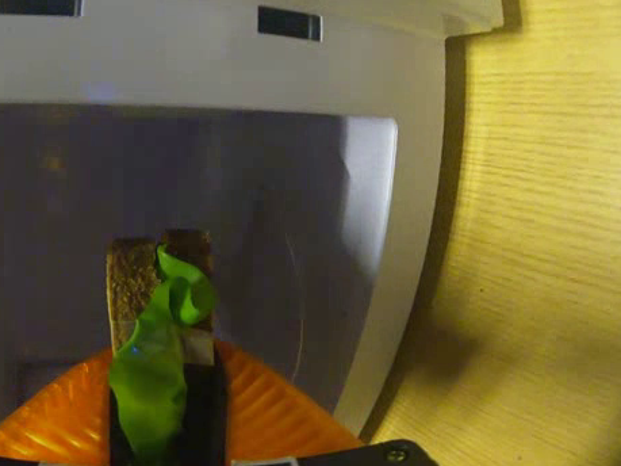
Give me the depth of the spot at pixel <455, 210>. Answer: about 9.3 inches
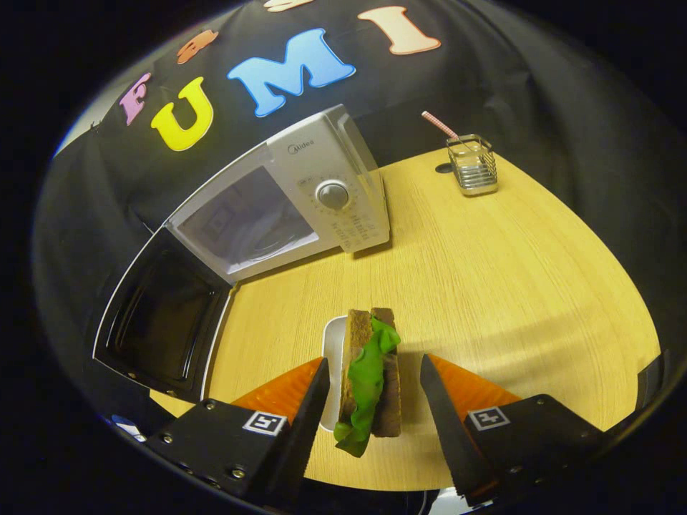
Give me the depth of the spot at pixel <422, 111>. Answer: about 21.3 inches
